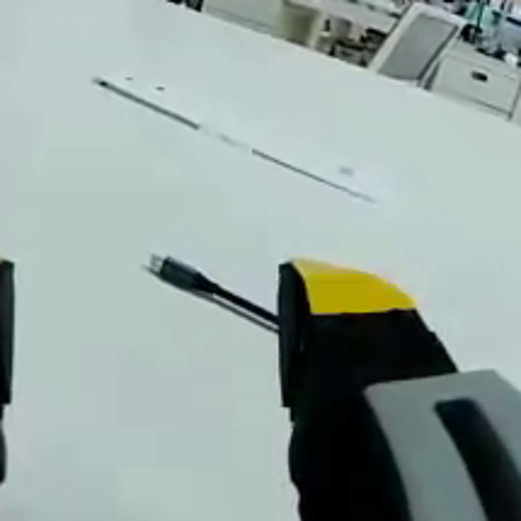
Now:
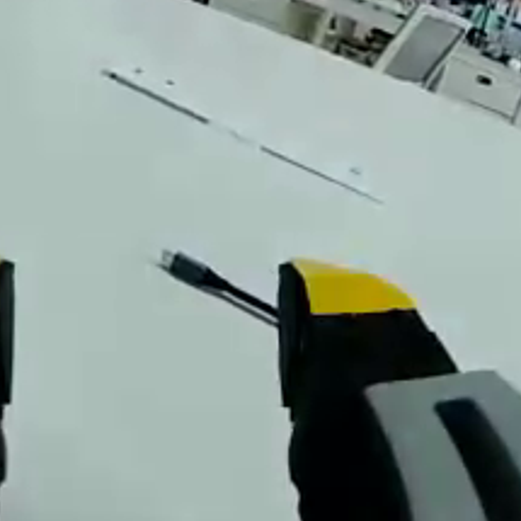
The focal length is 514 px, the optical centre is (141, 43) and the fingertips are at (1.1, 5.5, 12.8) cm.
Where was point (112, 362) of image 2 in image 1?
[102, 365]
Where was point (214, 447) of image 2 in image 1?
[204, 449]
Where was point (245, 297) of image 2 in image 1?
[237, 300]
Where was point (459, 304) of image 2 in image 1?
[460, 298]
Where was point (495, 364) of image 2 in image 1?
[495, 363]
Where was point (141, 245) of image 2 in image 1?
[133, 250]
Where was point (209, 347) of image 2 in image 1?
[202, 352]
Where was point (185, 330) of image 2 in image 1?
[179, 334]
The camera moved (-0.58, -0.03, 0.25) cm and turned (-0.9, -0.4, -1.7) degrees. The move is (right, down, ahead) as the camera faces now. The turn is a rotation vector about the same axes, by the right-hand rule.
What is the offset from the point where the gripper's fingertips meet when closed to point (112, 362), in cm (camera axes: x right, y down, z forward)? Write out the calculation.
Same point in image 1: (102, 365)
Lens distortion: too large to triangulate
Depth ≈ 17.6 cm
Right of the camera ≈ -1.1 cm
Down from the camera ≈ 12.7 cm
From the fingertips = (right, down, depth) − fingertips = (-1.1, 12.7, 17.6) − (1.1, 5.5, 12.8) = (-2.2, 7.2, 4.8) cm
Between the fingers? no
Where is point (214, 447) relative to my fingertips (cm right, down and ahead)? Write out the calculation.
Same point in image 1: (204, 449)
Lens distortion: too large to triangulate
Depth ≈ 14.2 cm
Right of the camera ≈ 2.7 cm
Down from the camera ≈ 14.7 cm
From the fingertips = (right, down, depth) − fingertips = (2.7, 14.7, 14.2) − (1.1, 5.5, 12.8) = (1.6, 9.2, 1.4) cm
Between the fingers? no
